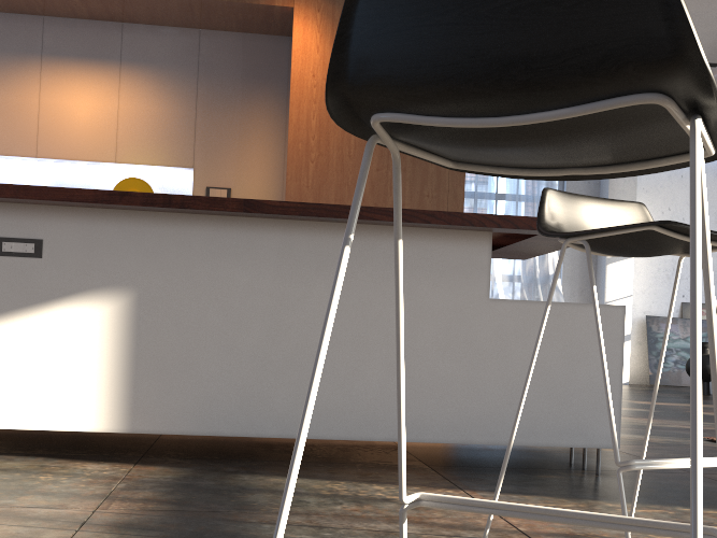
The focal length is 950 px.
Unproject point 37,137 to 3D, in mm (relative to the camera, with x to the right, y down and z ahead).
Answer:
(-2018, -823, 6045)

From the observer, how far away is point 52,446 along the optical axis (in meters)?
3.80

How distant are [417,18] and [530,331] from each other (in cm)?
277

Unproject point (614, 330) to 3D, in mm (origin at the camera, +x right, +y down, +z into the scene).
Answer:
(982, 238, 3641)

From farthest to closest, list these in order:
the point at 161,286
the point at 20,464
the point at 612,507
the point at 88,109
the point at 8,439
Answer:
the point at 88,109 > the point at 8,439 > the point at 161,286 > the point at 20,464 > the point at 612,507

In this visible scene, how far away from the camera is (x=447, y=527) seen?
7.98 feet

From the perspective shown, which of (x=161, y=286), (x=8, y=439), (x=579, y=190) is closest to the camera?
(x=161, y=286)

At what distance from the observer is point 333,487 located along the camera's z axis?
3022 millimetres

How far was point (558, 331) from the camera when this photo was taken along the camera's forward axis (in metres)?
3.62

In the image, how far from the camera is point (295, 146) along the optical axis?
567 cm

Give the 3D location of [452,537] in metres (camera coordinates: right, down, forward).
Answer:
(0.23, 0.66, 2.31)

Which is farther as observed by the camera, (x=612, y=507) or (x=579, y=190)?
(x=579, y=190)

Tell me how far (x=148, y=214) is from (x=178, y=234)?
5.0 inches

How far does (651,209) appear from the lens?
51.6ft

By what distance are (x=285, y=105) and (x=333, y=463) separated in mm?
3186

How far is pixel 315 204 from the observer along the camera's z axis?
3419mm

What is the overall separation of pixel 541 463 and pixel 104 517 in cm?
212

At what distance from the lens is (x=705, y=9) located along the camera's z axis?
382 inches

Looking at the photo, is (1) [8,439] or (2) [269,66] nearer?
(1) [8,439]

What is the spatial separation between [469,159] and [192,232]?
2.39 meters

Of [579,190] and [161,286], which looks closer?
[161,286]

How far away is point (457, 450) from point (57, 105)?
347cm

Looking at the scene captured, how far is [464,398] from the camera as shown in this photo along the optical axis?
11.7 feet
